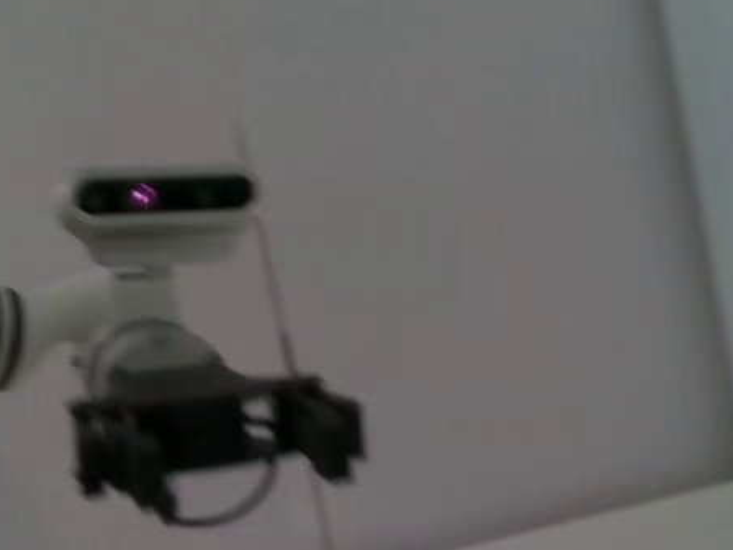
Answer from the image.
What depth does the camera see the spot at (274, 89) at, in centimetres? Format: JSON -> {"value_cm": 79}
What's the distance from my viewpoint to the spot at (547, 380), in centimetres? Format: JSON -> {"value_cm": 87}
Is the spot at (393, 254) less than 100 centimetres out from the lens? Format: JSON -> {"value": true}
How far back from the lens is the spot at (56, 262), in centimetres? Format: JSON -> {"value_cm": 75}
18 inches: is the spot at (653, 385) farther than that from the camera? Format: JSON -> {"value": true}
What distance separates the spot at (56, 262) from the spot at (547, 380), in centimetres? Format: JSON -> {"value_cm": 42}
